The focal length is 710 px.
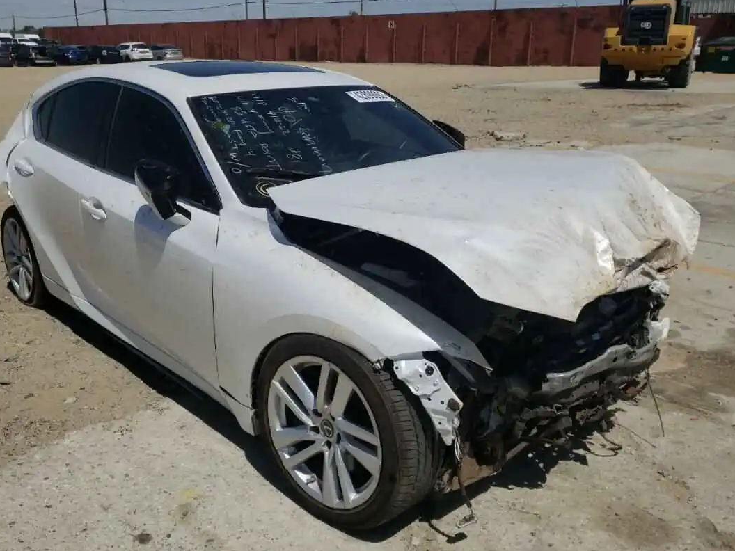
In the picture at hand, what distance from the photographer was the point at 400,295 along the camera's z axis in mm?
2650

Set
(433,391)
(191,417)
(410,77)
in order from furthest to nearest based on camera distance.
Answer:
(410,77) → (191,417) → (433,391)

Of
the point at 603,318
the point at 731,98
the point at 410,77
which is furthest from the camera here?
the point at 410,77

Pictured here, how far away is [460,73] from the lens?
1323 inches

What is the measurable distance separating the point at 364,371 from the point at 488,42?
41263 mm

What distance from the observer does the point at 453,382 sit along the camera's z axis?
2523 mm

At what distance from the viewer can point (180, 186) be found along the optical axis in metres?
3.25

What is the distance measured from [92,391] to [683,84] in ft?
75.1

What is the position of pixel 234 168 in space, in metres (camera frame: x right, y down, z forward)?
(-0.60, -0.48, 3.19)

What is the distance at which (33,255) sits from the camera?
178 inches

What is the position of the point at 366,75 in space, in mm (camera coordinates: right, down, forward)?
(-59, -8791, 31583)

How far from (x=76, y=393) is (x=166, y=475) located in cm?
100

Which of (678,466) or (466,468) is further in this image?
(678,466)

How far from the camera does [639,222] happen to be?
9.61 feet

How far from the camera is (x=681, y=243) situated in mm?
3072

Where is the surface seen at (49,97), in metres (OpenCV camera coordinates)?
(-2.02, -1.14, 4.50)

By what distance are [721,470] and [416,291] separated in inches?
67.0

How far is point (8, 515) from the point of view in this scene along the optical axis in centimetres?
280

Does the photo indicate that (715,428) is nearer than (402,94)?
Yes

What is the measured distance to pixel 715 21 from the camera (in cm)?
3560

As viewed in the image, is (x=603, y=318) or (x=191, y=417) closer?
(x=603, y=318)

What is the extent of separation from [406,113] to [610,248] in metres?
1.89

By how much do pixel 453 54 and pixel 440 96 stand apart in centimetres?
2362
